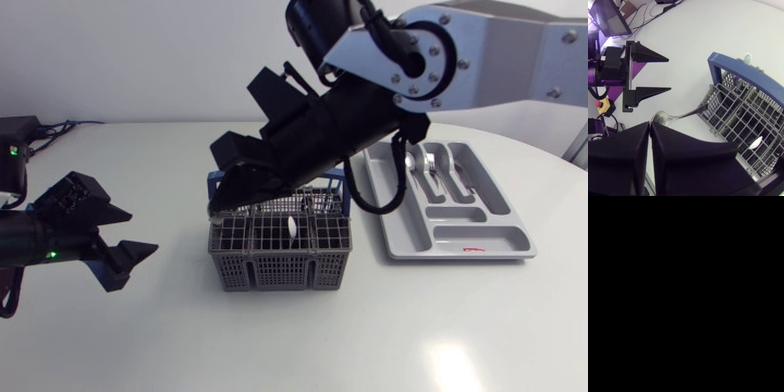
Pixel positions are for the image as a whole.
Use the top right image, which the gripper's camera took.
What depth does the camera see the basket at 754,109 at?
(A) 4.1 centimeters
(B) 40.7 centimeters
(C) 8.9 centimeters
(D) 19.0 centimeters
(D) 19.0 centimeters

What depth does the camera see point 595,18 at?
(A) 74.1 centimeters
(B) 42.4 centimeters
(A) 74.1 centimeters

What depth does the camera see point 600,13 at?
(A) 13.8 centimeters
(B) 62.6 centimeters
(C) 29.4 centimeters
(B) 62.6 centimeters

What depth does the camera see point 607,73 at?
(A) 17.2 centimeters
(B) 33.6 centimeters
(A) 17.2 centimeters

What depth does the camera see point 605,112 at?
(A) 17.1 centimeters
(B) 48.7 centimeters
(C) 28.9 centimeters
(B) 48.7 centimeters

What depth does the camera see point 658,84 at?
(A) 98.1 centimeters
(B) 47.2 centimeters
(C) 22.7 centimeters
(B) 47.2 centimeters

